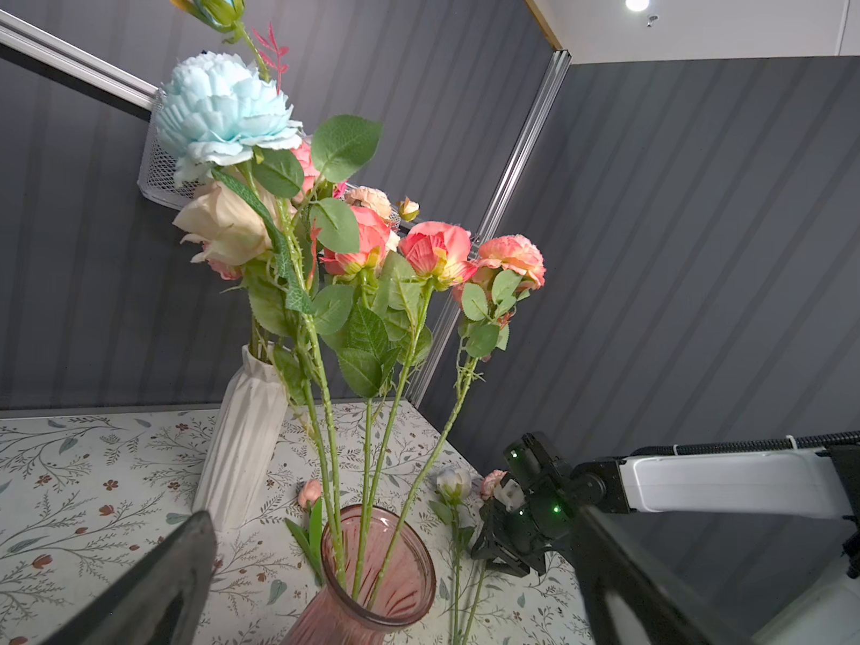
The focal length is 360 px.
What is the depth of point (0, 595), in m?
0.35
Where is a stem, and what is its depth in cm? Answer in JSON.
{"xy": [480, 579], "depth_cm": 59.1}
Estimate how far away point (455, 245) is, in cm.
35.8
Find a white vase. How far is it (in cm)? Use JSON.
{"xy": [251, 415], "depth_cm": 44.5}
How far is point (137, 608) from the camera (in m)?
0.07
